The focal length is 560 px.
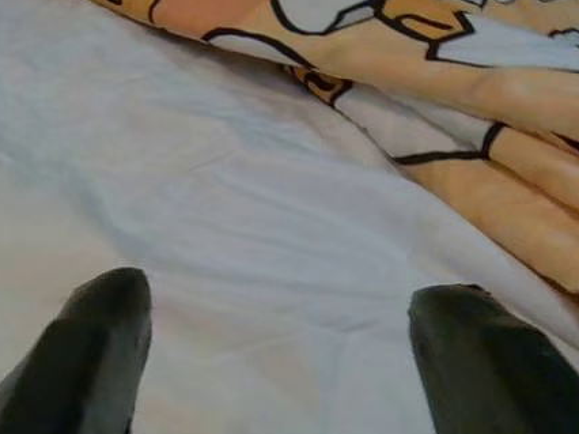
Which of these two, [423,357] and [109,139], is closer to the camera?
[423,357]

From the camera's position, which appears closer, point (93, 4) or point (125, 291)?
point (125, 291)

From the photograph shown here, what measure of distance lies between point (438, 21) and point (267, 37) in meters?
0.11

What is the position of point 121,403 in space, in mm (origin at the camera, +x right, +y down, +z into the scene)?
(-24, 27, 77)

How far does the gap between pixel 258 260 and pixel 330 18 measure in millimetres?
184

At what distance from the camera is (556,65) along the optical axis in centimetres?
29.9

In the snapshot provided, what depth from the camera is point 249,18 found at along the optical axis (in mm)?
398

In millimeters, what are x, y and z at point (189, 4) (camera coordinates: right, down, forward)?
(-77, -162, 425)

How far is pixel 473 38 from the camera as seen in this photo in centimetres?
32.8

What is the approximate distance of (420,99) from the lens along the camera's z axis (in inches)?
12.57

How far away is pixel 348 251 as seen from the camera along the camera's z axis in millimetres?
285

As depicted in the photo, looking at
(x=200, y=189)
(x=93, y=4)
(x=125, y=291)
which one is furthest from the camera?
(x=93, y=4)

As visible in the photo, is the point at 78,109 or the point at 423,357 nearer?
the point at 423,357

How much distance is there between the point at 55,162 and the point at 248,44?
0.16 m

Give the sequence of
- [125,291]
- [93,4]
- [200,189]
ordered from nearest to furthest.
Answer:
[125,291], [200,189], [93,4]

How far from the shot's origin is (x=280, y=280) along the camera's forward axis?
26.8 centimetres

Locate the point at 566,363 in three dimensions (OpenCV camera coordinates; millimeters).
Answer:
(35, 19, 73)

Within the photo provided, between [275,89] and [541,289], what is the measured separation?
8.46 inches

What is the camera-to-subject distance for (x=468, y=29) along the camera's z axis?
33.8cm

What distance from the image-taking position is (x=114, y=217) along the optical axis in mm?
288

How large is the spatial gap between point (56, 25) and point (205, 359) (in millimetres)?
333

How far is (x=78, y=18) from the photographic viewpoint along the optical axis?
17.58 inches

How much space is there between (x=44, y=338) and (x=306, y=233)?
0.22 metres
